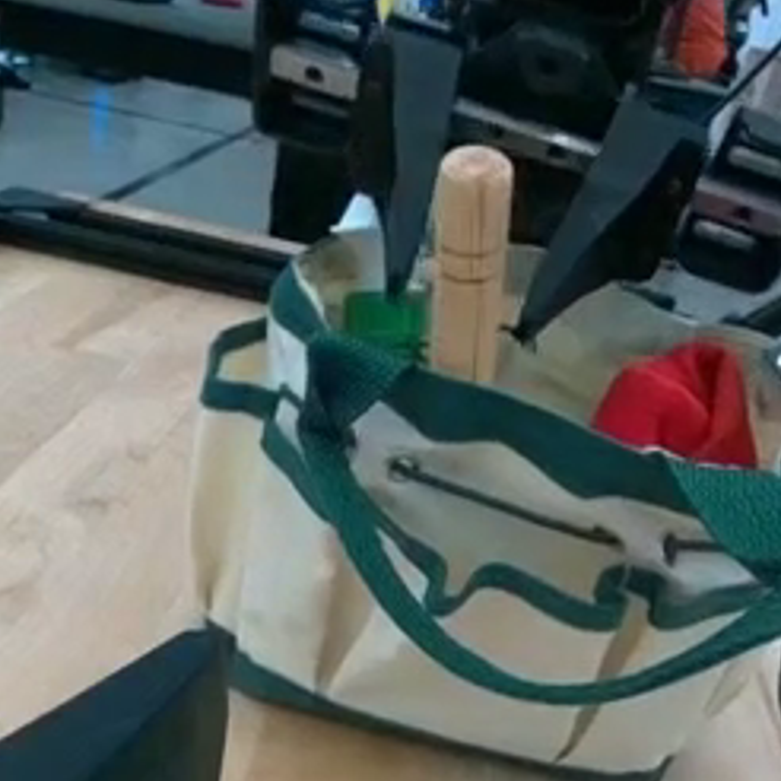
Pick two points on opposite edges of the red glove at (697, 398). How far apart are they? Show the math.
Actual span ≈ 4.2 cm
Opposite edges: (610, 385), (752, 407)
Span in the image = √((752 − 610)² + (407 − 385)²) = 144 px
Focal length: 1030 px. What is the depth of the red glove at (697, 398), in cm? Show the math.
Depth = focal length × actual span / span in the image = 1030 × 4.2 / 144 = 30.0 cm
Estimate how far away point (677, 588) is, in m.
0.258
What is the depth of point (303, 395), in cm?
26.8
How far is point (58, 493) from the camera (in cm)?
44.7
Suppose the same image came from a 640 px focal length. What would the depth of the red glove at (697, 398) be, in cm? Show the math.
Depth = focal length × actual span / span in the image = 640 × 4.2 / 144 = 18.7 cm
